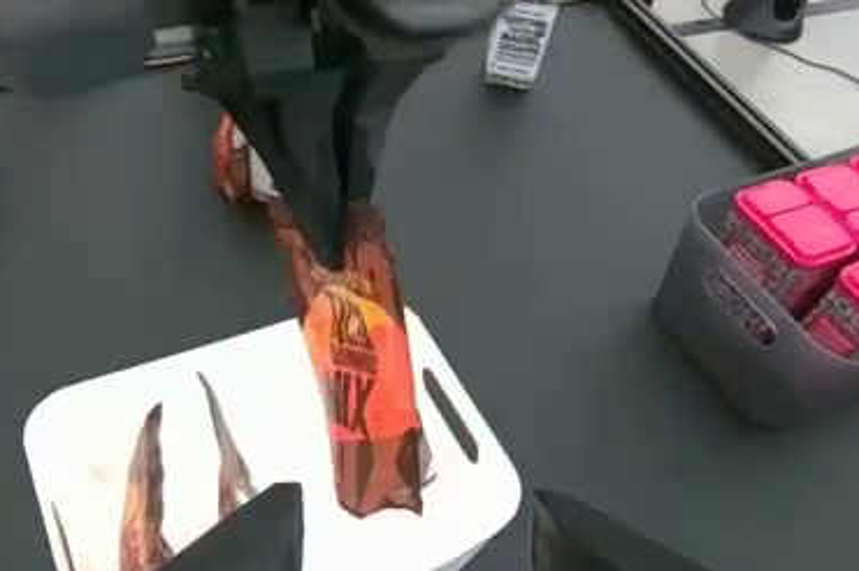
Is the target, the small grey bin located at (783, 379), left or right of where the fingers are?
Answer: right
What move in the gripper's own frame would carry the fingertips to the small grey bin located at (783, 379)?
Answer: right by 23.6 cm, down by 9.2 cm, forward by 30.7 cm
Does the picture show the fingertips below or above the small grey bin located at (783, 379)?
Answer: below
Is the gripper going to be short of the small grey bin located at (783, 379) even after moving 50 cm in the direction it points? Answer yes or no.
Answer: no
